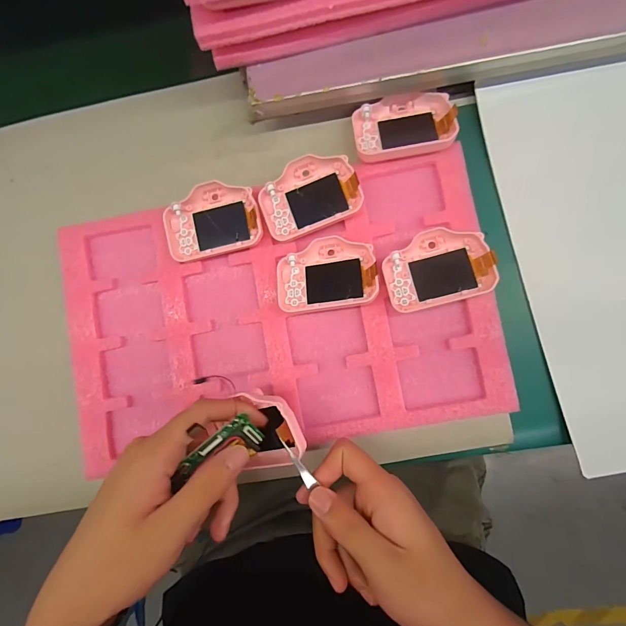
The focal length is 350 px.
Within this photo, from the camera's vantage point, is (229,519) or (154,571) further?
(229,519)

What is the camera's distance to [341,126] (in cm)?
32.1

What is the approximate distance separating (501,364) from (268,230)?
0.23 meters

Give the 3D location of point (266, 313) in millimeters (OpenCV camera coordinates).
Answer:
(-41, 1, 307)

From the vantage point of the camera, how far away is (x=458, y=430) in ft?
0.97

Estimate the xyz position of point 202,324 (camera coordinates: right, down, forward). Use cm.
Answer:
(-10.0, 1.0, 31.6)

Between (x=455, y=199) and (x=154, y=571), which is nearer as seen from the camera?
(x=154, y=571)

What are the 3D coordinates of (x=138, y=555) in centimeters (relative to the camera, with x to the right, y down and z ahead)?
(-10.1, 14.1, 20.4)

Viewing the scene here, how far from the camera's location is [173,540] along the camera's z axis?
0.689ft

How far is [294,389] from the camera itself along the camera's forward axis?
0.30m

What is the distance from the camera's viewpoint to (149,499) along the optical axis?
21.1cm

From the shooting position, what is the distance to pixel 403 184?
12.16 inches

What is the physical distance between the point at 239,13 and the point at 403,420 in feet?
1.09

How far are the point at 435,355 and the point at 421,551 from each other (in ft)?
0.47

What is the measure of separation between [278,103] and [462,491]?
46.1 centimetres

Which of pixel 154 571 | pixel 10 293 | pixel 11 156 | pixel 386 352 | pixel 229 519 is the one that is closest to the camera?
pixel 154 571

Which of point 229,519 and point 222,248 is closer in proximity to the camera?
point 229,519

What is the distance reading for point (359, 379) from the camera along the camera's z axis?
11.86 inches

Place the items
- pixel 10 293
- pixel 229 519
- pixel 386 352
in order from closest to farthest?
pixel 229 519
pixel 386 352
pixel 10 293

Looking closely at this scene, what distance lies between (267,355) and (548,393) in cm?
23.9

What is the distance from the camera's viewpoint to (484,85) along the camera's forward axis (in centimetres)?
30.3

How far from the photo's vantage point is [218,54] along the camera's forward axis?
0.27 m

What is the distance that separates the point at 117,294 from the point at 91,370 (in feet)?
0.23
